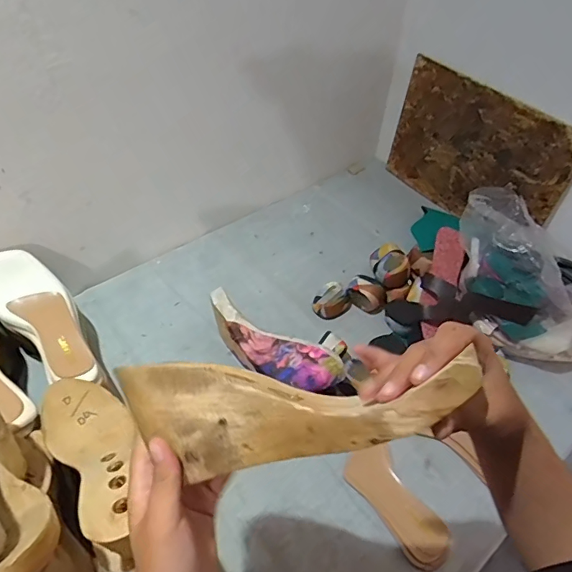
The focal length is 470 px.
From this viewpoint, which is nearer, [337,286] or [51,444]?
[51,444]

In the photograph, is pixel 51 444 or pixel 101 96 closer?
pixel 51 444

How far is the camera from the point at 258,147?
88.0 cm

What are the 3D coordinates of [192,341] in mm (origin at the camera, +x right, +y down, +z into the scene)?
(-146, 86, 752)

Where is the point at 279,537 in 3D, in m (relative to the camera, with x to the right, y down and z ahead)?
(-0.007, 0.300, 0.561)

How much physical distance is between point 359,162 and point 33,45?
0.69 metres

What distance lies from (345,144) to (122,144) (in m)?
0.51

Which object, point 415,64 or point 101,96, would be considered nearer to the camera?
point 101,96

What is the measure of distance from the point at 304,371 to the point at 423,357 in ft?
1.15

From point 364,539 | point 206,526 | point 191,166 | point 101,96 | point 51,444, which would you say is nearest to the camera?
point 206,526

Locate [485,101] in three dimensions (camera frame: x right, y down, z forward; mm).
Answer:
(354, -327, 825)

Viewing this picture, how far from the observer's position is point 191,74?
2.257 ft

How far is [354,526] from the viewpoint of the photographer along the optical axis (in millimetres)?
580

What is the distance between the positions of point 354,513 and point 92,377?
367 mm

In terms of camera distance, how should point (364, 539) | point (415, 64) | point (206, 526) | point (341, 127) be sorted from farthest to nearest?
point (341, 127), point (415, 64), point (364, 539), point (206, 526)

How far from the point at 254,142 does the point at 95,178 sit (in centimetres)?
29.2

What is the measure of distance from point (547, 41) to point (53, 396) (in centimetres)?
76.3

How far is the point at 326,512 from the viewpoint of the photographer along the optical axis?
23.32 inches

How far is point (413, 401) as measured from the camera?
261mm

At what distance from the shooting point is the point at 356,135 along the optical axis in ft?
3.37

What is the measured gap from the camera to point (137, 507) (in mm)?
311

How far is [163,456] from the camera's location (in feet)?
0.99

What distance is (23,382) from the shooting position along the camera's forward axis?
2.308 ft
